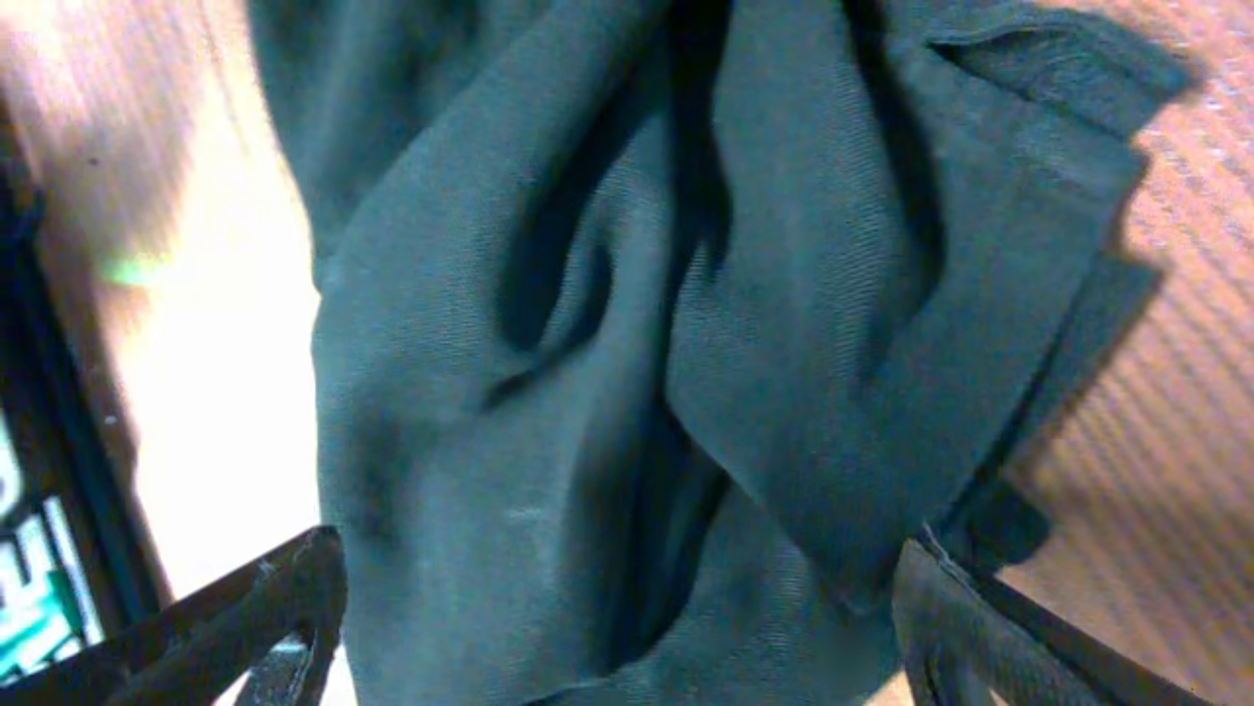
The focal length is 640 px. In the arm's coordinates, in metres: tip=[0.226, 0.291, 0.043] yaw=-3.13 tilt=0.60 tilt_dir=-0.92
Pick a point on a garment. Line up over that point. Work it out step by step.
Garment: pixel (725, 285)
Where the gripper would land: (697, 523)
Error right in the picture ~ 0.008 m
Error up in the picture ~ 0.049 m
Picture right, in the arm's axes = (cos(yaw), sin(yaw)) = (cos(-3.13), sin(-3.13)) = (-1.000, -0.012)
Picture up, in the arm's axes = (-sin(yaw), cos(yaw)) = (0.012, -1.000)
Move = error right * picture right + error up * picture up = 0.008 * (-1.000, -0.012) + 0.049 * (0.012, -1.000) = (-0.007, -0.049) m
Target = tip + move = (0.226, 0.291) + (-0.007, -0.049) = (0.219, 0.242) m
Length of the move = sqrt((-0.007)**2 + (-0.049)**2) = 0.049 m
Lined up to begin with (within 0.02 m)? 0.049 >= 0.02, so no
